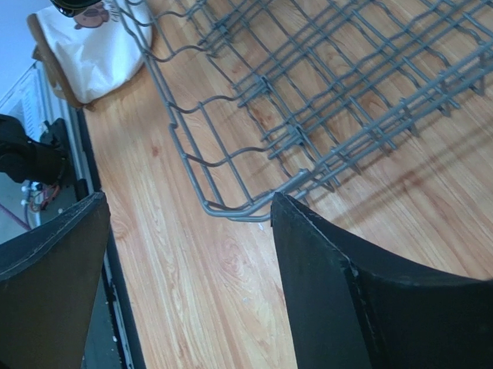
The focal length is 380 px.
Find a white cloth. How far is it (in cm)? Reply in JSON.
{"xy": [92, 44], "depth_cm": 57.1}
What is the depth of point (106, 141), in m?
0.615
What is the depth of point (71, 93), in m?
0.600
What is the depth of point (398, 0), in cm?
38.2
